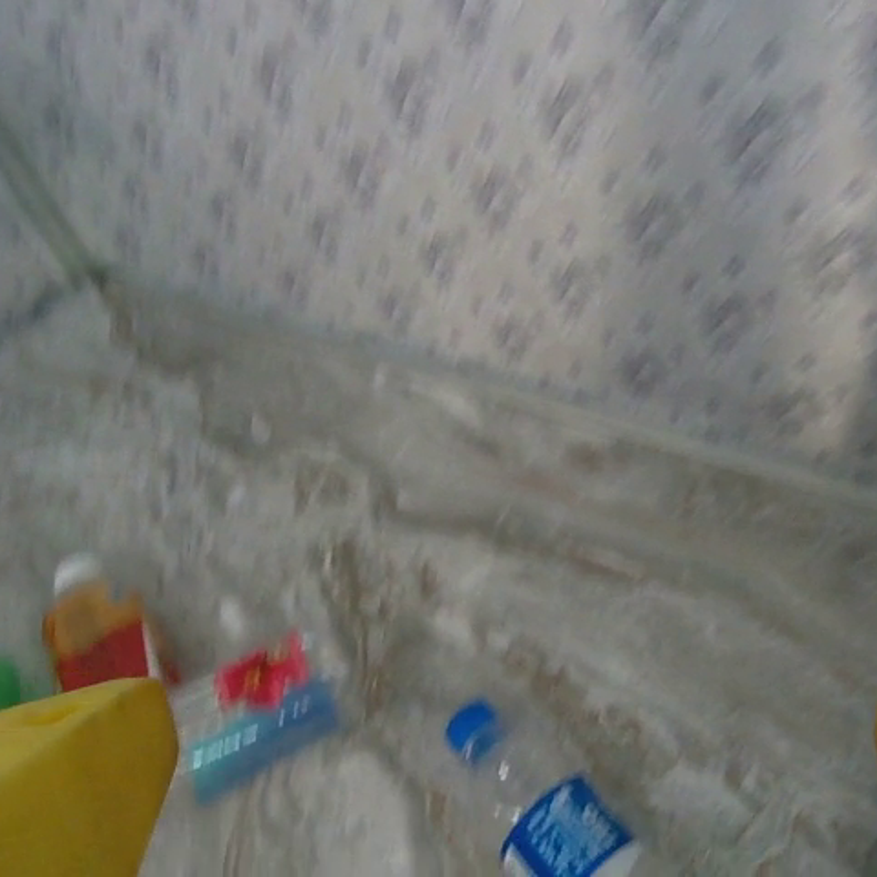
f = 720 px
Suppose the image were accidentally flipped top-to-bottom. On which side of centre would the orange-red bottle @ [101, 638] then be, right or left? Left.
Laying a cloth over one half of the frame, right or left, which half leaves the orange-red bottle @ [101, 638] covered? Left.
